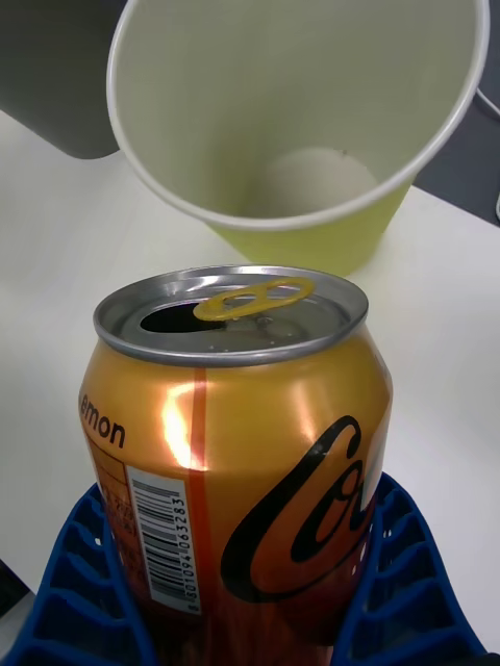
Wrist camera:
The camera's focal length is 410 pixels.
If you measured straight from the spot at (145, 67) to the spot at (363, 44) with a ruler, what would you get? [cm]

16.7 cm.

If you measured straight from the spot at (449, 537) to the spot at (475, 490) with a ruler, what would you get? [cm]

4.9 cm.

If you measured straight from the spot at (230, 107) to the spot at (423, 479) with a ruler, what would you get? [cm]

38.3 cm.

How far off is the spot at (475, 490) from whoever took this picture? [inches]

14.7 in.

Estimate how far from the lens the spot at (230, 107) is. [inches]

14.0 in.

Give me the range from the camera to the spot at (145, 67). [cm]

26.4 cm.

